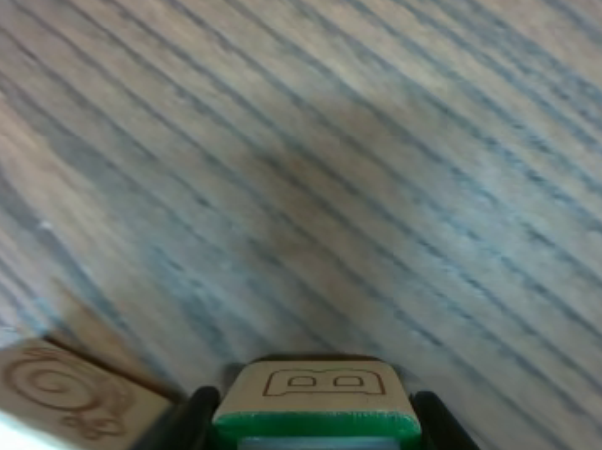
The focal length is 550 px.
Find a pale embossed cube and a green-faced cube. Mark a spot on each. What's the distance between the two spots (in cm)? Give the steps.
Pale embossed cube: pixel (21, 427), depth ~ 7.7 cm
Green-faced cube: pixel (315, 422), depth ~ 7.7 cm
Offset in the image plane ~ 4.2 cm
Depth offset = 7.7 - 7.7 = 0.0 cm
Total distance = sqrt(offset in the image plane**2 + depth offset**2) = sqrt(4.2**2 + 0.0**2) = 4.2 cm
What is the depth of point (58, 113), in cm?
10.9
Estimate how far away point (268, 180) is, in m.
0.109
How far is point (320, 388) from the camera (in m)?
0.089
